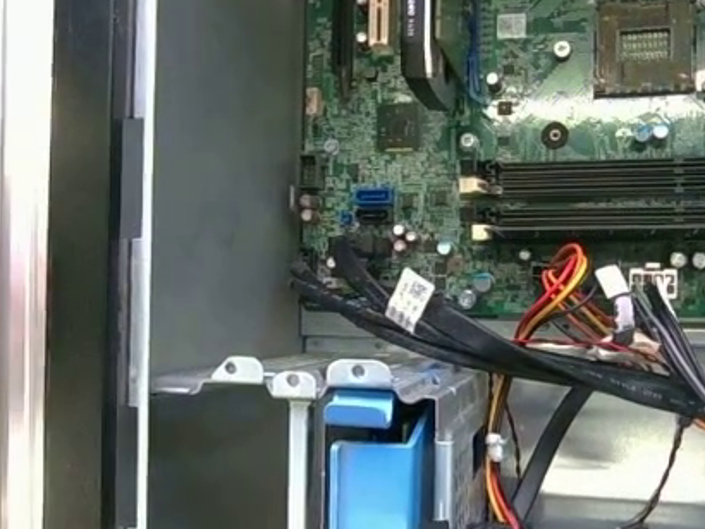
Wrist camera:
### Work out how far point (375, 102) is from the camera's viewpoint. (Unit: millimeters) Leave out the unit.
327

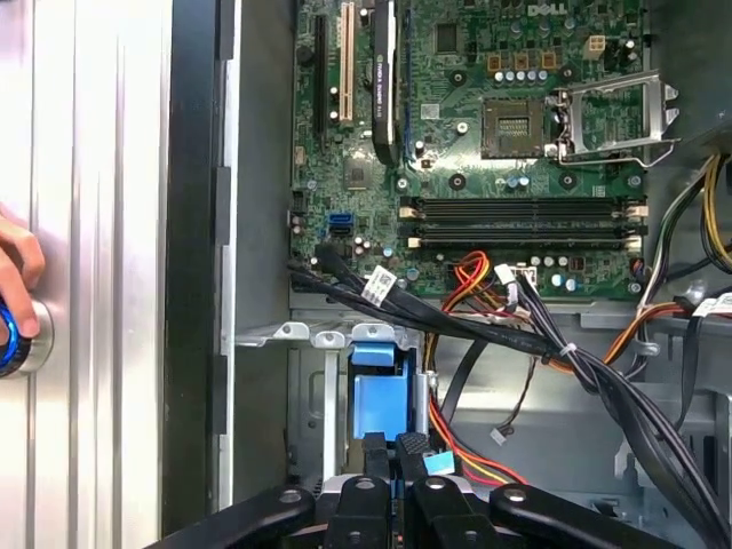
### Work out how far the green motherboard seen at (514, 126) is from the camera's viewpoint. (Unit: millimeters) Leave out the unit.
315

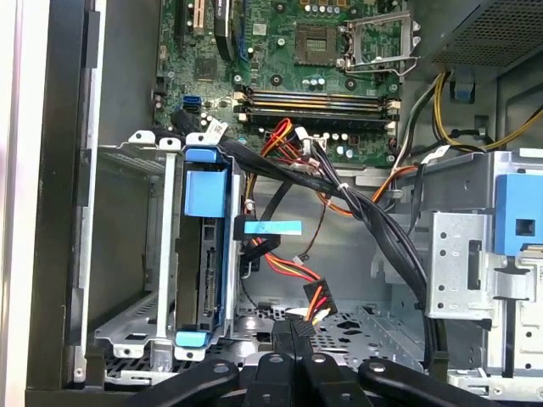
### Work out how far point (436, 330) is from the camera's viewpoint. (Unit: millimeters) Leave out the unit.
194

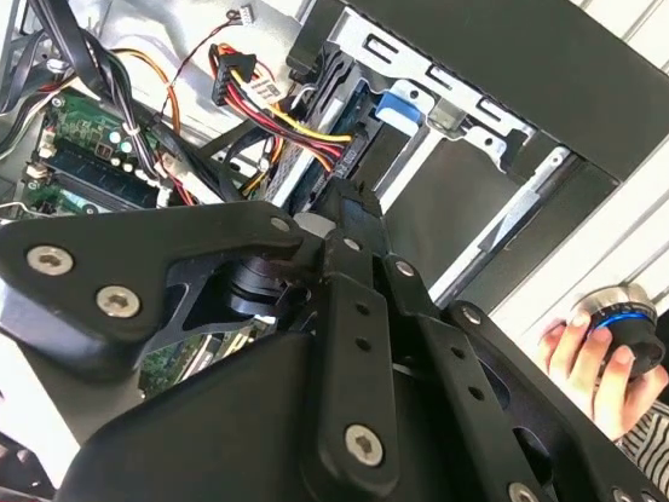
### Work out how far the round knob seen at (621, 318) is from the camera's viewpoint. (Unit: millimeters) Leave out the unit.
417

